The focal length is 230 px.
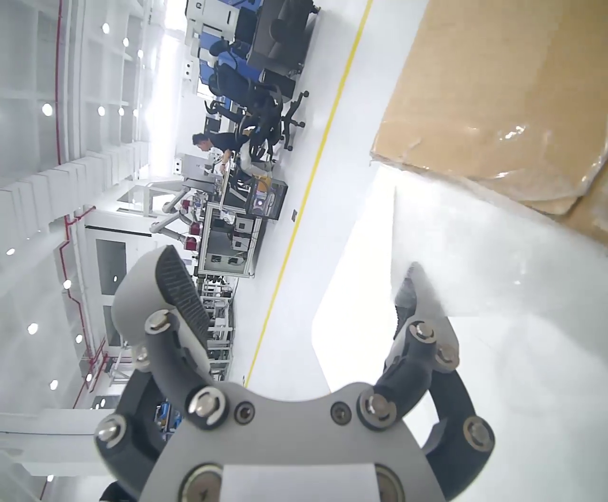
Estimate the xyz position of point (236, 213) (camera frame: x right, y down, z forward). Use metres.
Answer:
(-0.888, -0.601, 3.358)

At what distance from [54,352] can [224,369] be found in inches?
318.64

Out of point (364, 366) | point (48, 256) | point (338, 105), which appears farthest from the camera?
point (48, 256)

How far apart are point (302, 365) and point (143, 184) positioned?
12.33 meters

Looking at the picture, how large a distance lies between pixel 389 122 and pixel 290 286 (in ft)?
7.28

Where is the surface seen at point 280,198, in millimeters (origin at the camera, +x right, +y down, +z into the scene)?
(-201, -696, 2887)

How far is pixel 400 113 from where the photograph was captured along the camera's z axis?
0.434 feet

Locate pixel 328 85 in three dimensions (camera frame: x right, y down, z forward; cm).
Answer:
(30.2, -158.8, 208.9)

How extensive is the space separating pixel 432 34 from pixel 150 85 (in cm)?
1296.0

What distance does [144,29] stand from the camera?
7915mm

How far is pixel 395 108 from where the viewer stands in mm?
136

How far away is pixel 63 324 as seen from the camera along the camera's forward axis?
8.21 metres

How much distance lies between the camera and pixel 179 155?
10.54 meters

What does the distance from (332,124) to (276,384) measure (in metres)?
2.54

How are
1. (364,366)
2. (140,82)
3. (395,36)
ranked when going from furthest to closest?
(140,82), (395,36), (364,366)

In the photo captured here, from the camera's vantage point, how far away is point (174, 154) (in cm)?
1060.4

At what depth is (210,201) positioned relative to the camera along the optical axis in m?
3.18

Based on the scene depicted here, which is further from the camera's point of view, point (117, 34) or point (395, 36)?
point (117, 34)

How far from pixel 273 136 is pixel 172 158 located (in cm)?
1013.1

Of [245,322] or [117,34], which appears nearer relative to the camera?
[245,322]

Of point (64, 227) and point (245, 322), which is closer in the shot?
point (245, 322)

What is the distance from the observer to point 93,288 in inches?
382.39

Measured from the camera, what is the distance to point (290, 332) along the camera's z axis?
7.131ft
